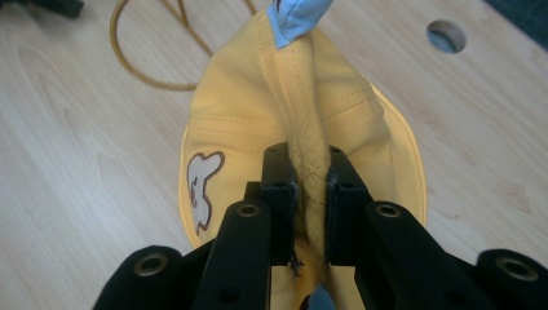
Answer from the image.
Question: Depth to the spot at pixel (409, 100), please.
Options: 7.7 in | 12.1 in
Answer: 12.1 in

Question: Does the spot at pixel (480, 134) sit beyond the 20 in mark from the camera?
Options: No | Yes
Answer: No

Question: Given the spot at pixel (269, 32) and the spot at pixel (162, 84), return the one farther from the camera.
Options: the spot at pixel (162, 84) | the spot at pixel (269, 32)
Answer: the spot at pixel (162, 84)

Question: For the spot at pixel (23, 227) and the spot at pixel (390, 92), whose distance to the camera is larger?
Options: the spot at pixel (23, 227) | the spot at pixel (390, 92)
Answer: the spot at pixel (390, 92)

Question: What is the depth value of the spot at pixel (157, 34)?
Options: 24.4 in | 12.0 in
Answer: 12.0 in

